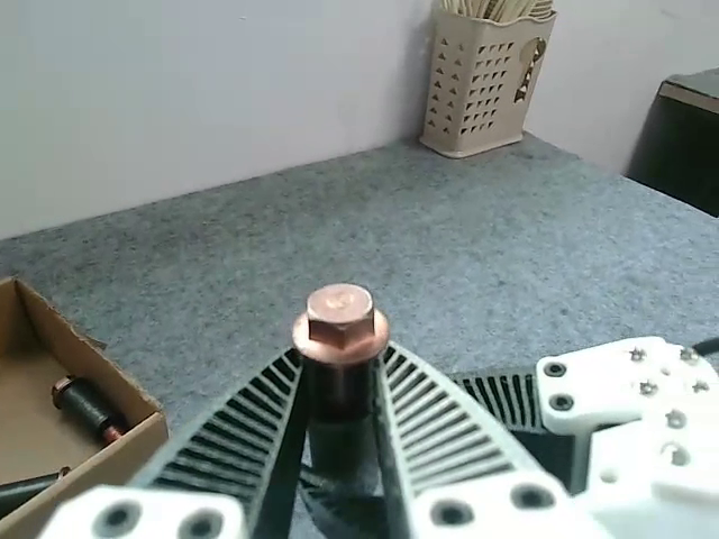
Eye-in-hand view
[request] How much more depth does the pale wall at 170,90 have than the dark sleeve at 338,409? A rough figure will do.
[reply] 34 cm
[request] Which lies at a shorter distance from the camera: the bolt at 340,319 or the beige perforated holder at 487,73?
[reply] the bolt
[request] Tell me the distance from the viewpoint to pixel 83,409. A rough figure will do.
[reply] 28 cm
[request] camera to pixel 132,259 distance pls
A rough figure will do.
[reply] 41 cm
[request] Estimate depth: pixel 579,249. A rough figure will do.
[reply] 50 cm
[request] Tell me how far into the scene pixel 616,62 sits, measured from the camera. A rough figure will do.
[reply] 90 cm
